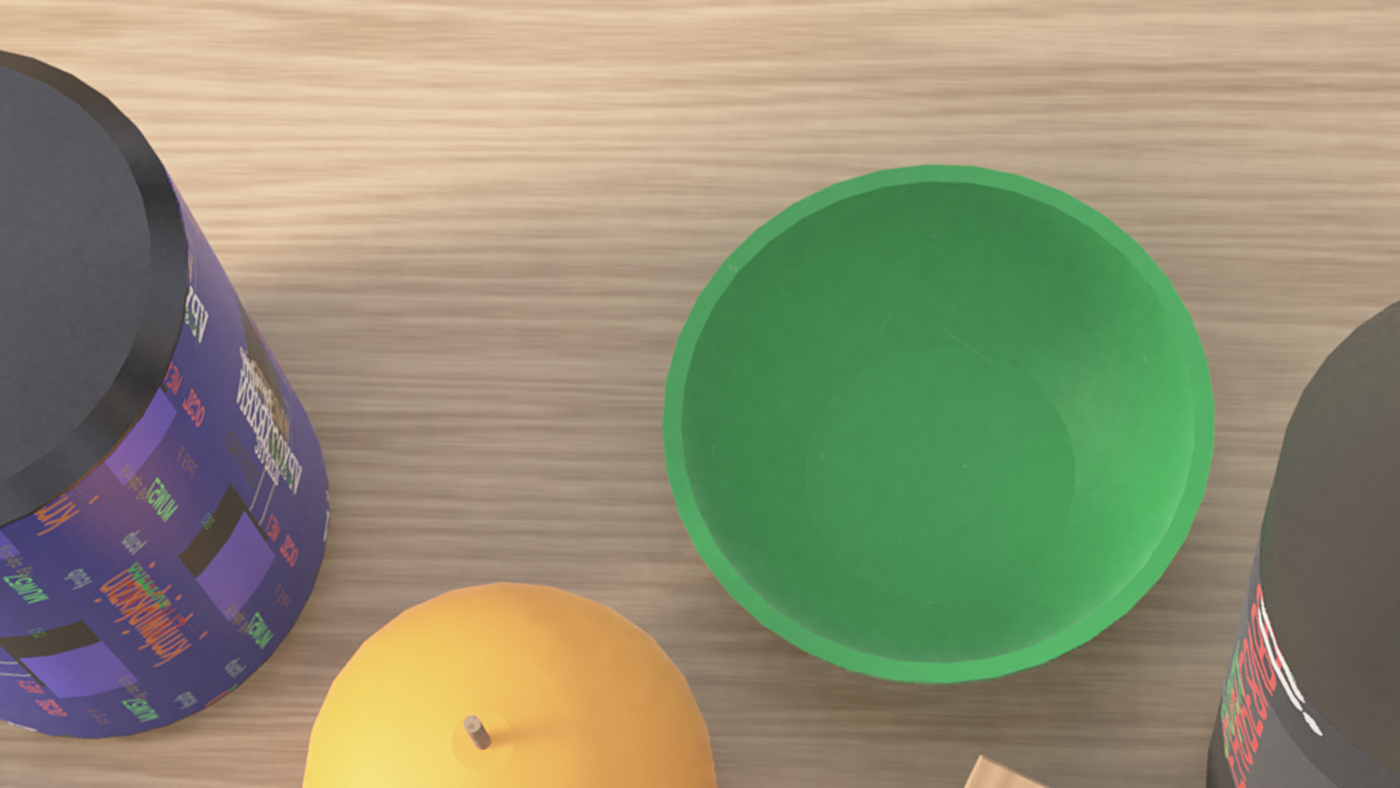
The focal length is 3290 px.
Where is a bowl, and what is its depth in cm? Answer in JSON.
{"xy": [938, 424], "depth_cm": 53.8}
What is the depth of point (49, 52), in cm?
58.1
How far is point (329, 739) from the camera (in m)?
0.483
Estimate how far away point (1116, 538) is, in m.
0.521
